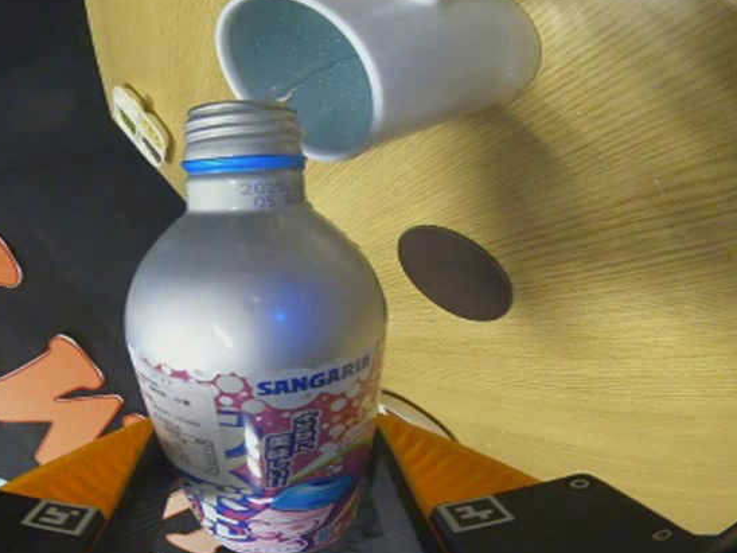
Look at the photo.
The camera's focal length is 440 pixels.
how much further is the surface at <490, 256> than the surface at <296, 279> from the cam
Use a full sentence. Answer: Seen from the camera, the surface at <490, 256> lies further off than the surface at <296, 279> by about 12.9 cm.
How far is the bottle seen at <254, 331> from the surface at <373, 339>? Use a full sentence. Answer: The estimated distance from the surface at <373, 339> to the bottle seen at <254, 331> is 2.9 cm.
